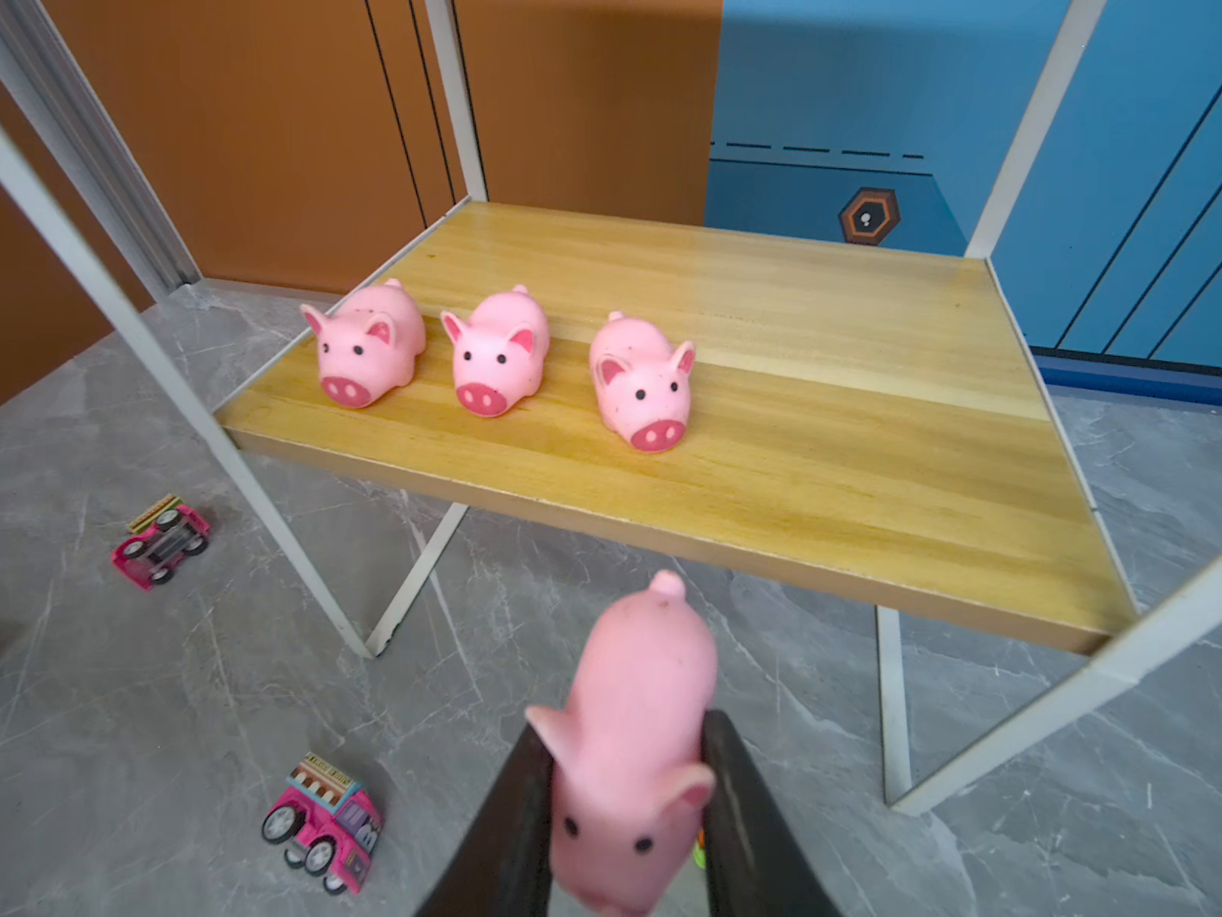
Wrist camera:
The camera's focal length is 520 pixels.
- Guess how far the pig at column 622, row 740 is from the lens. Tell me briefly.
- About 8.1 cm from the camera.
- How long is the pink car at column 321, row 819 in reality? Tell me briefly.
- Roughly 4.5 cm at its longest.
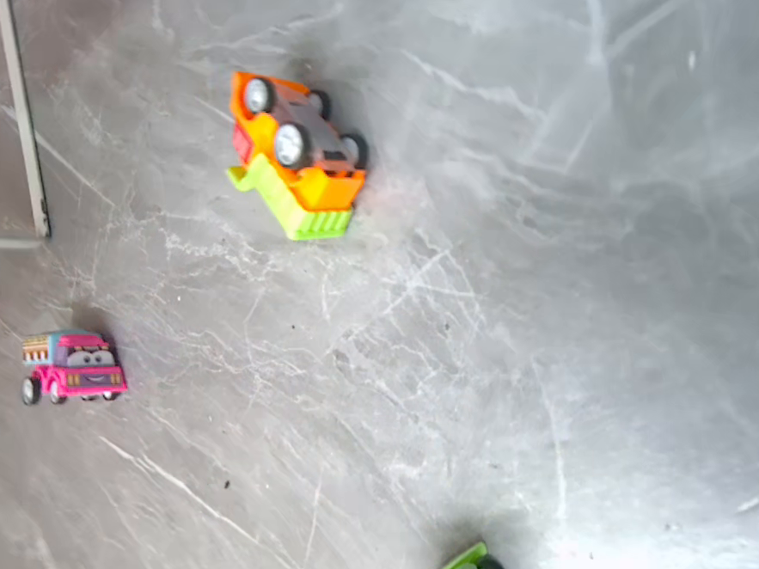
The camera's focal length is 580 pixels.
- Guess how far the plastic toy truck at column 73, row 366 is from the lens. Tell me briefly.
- About 27.1 cm from the camera.
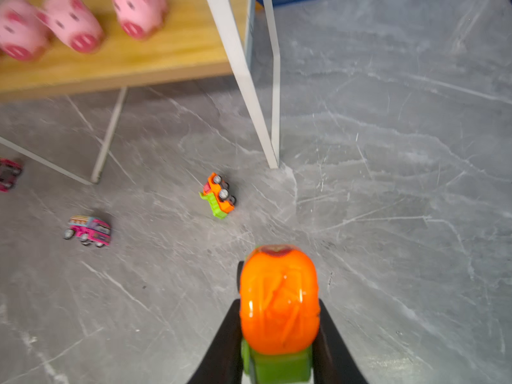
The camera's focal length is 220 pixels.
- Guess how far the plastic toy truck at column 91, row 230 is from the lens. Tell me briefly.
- About 27.4 cm from the camera.
